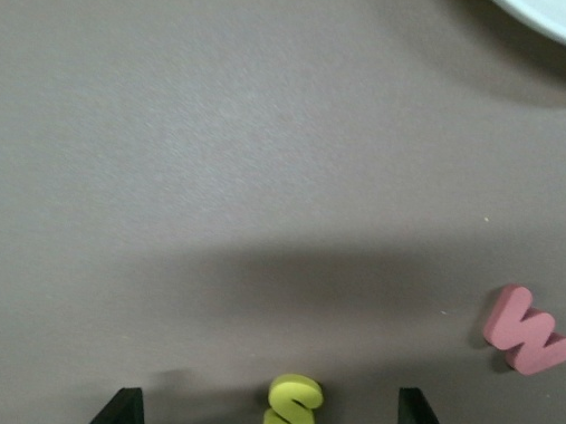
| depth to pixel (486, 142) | 6.5 in |
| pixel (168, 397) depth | 6.6 in |
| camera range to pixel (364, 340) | 6.6 in |
